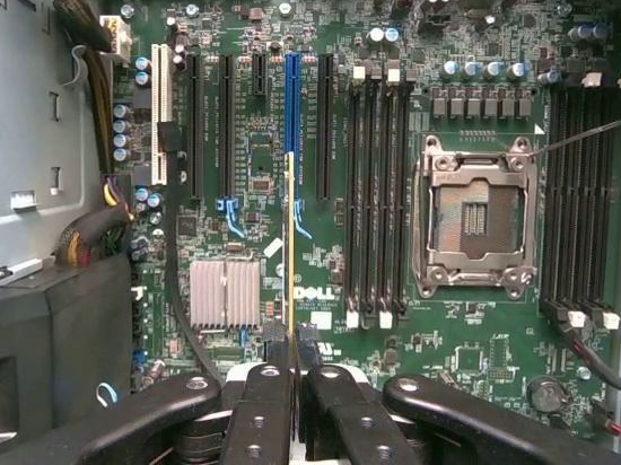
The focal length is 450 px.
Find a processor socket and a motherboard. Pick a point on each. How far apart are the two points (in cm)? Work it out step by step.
Processor socket: pixel (473, 219), depth ≈ 28.1 cm
Motherboard: pixel (465, 358), depth ≈ 28.9 cm
Gap across the image ≈ 9.2 cm
Depth gap = 28.9 - 28.1 = 0.8 cm
Straight-line distance = sqrt(gap across the image^2 + depth gap^2) = sqrt(9.2^2 + 0.8^2) = 9.2 cm
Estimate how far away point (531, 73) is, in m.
0.276
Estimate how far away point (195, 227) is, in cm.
29.1
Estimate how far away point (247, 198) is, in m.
0.289
